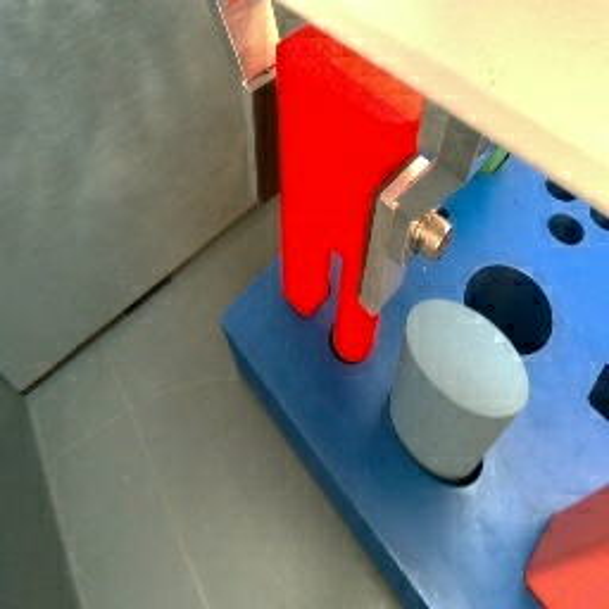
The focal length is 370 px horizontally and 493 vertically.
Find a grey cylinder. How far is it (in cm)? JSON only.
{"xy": [453, 386], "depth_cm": 12.3}
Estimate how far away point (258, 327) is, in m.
0.199
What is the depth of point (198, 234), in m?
0.284
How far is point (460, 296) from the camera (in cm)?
19.7
